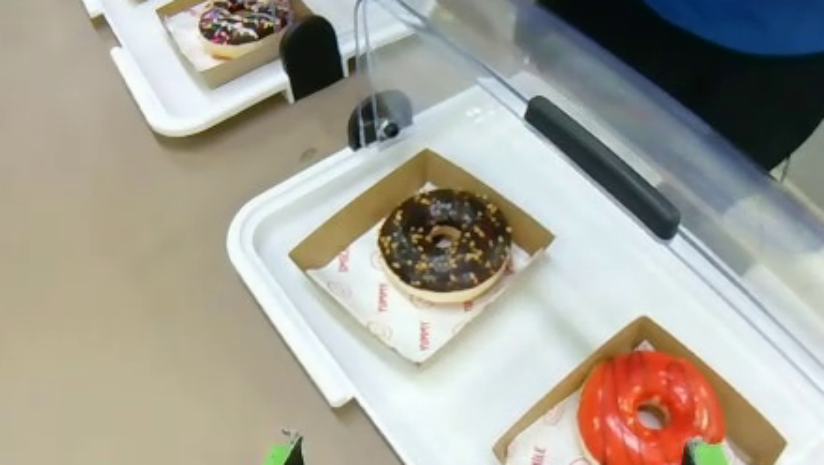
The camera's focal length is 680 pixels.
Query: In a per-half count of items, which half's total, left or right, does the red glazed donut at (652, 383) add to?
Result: right
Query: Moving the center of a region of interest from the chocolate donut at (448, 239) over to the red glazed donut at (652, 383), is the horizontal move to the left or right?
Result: right
